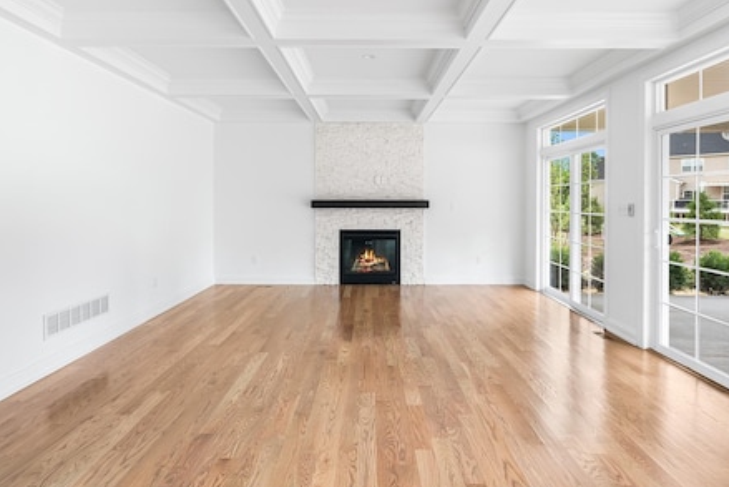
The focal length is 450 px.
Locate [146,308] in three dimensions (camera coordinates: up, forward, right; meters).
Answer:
(-0.67, 4.94, -2.34)

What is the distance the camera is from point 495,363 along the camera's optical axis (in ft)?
11.9

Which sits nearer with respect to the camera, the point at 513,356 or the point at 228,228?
the point at 513,356

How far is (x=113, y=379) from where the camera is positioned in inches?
132

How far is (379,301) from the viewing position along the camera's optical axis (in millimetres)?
5872

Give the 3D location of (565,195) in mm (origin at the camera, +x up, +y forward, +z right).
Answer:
(645, 5755, 2611)

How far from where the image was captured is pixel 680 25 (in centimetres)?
305

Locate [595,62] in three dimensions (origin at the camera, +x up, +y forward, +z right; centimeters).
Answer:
(177, 419, 225)

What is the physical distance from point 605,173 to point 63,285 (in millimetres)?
5064

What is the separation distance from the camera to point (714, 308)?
329cm

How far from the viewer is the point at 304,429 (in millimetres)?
2611

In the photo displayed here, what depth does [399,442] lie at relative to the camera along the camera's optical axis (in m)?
2.46

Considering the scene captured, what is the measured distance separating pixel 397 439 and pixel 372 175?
4788 millimetres

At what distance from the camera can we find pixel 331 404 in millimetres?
2913

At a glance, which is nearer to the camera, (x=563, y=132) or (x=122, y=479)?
(x=122, y=479)

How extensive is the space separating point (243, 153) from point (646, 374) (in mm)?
5658

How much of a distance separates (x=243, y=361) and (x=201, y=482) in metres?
1.56

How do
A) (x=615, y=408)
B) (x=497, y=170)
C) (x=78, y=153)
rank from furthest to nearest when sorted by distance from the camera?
1. (x=497, y=170)
2. (x=78, y=153)
3. (x=615, y=408)

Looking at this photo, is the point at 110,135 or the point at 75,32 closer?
the point at 75,32

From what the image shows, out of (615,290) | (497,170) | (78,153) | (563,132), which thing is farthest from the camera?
(497,170)

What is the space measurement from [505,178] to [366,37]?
14.0 ft

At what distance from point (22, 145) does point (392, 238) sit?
4791 mm

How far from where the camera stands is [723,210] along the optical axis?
313cm
